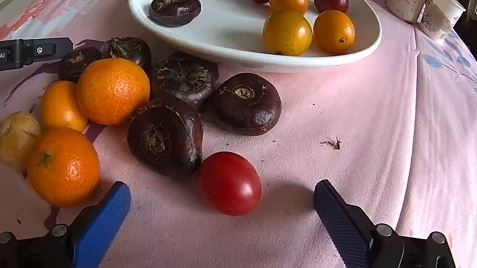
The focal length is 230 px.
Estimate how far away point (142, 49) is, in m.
0.156
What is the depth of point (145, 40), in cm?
19.6
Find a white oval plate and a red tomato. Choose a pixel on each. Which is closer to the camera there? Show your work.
White oval plate: at (365, 53), depth ≈ 13.5 cm
Red tomato: at (230, 183), depth ≈ 9.5 cm
Comparison: 9.5 < 13.5
Answer: red tomato
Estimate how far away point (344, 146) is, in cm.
12.9
